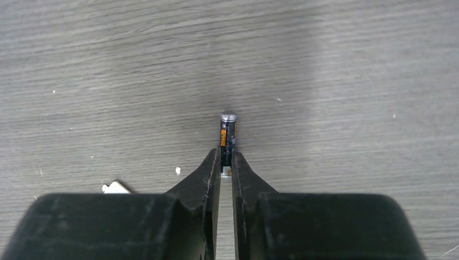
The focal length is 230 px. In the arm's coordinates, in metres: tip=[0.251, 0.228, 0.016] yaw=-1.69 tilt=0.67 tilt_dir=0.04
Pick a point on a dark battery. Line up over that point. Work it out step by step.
Dark battery: pixel (228, 116)
Where the gripper would land: (226, 157)
Offset right in the image ≈ 0.002 m
Offset up in the image ≈ 0.026 m
Image right, in the arm's axes = (cos(yaw), sin(yaw)) = (cos(-1.69), sin(-1.69)) = (-0.119, -0.993)
Image up, in the arm's axes = (-sin(yaw), cos(yaw)) = (0.993, -0.119)
Move = offset right × image right + offset up × image up = 0.002 × (-0.119, -0.993) + 0.026 × (0.993, -0.119) = (0.026, -0.005) m
Target = tip + move = (0.251, 0.228) + (0.026, -0.005) = (0.277, 0.223) m
Length of the move = √(0.026² + (-0.005)²) = 0.026 m
Already lined up (within 0.02 m)? 0.026 ≥ 0.02, so no
